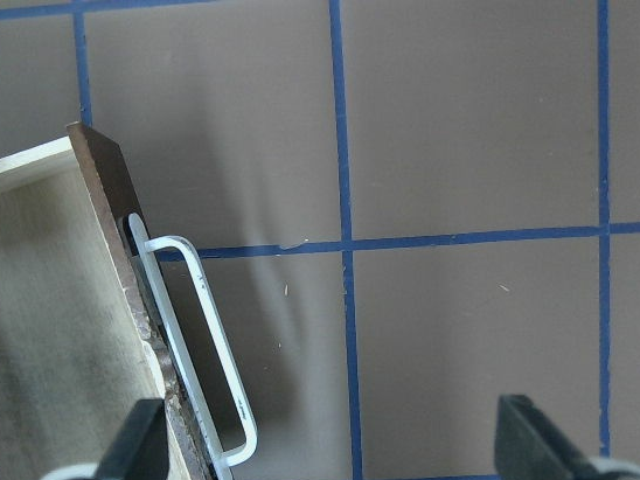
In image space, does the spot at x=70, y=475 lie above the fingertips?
No.

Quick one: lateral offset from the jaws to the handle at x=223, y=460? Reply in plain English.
2.5 inches left, approximately.

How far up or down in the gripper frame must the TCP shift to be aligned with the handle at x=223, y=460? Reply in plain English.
Shift 5.2 inches down.

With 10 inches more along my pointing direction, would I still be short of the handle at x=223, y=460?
No

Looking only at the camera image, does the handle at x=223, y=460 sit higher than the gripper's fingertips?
No.

